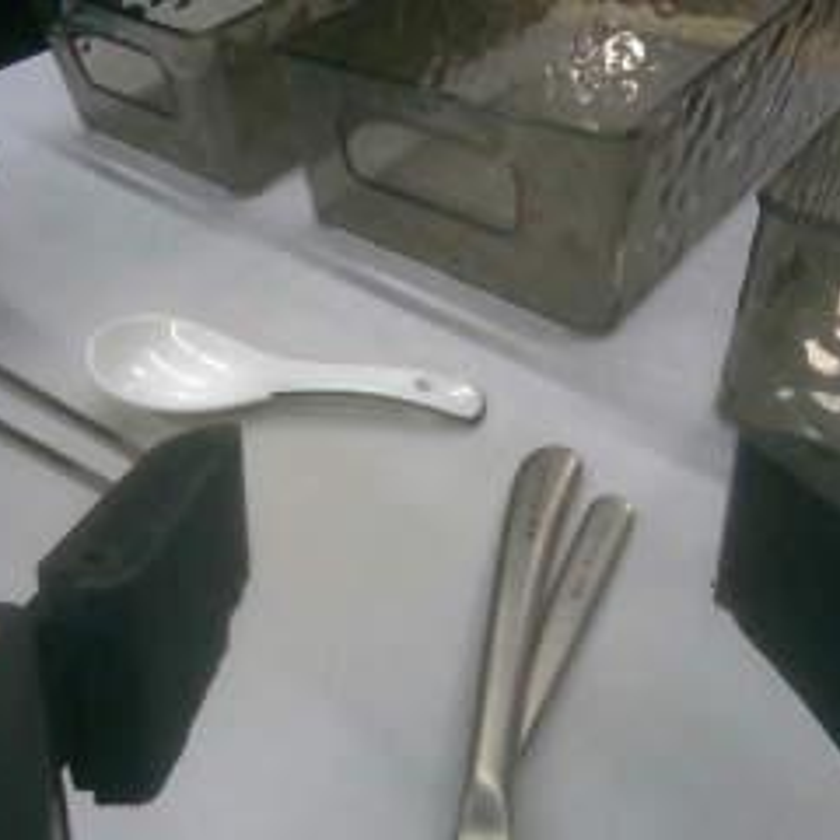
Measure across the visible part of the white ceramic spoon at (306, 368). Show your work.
True span ≈ 11.7 cm
Endpoints: (88, 361), (434, 373)
Span in the image = √((434 - 88)² + (373 - 361)²) = 346 px
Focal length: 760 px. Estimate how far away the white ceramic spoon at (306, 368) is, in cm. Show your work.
Depth = focal length · true span / span in the image = 760 · 11.7 / 346 = 25.7 cm
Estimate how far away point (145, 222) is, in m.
0.355
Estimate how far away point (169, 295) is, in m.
0.314
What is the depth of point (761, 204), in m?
0.189
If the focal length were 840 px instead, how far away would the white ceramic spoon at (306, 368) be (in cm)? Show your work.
Depth = focal length · true span / span in the image = 840 · 11.7 / 346 = 28.4 cm
